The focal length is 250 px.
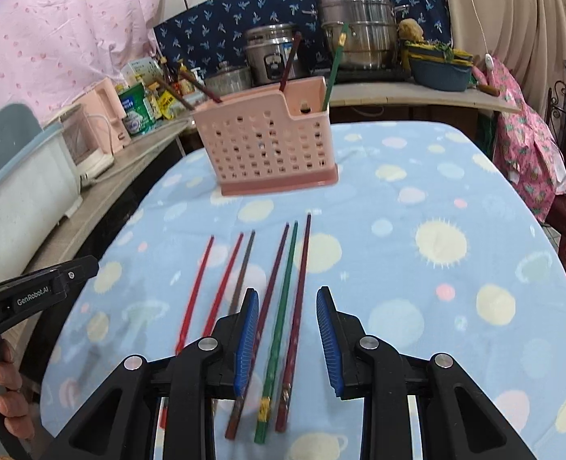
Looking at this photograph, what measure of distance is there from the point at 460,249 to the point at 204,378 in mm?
266

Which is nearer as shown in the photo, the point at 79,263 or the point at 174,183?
the point at 79,263

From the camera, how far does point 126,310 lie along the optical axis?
0.264 metres

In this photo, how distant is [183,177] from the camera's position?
0.499 m

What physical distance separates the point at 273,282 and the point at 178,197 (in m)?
0.287

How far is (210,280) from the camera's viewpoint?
27.3 centimetres

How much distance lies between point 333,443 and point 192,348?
0.142 meters

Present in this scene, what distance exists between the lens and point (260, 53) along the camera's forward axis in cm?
76.9

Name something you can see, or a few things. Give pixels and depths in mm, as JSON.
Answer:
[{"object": "pink perforated holder", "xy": [269, 153], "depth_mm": 334}]

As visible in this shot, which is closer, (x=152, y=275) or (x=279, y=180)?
(x=152, y=275)

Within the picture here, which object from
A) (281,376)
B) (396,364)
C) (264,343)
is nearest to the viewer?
(396,364)

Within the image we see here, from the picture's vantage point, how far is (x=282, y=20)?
855mm

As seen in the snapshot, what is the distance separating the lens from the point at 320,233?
287mm

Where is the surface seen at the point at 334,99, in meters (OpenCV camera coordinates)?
(0.137, -0.355, 0.604)

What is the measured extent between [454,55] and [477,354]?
0.793 meters

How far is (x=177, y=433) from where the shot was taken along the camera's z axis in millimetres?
40

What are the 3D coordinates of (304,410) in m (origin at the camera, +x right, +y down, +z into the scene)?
(0.016, 0.136, 0.153)

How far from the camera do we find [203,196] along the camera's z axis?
416mm
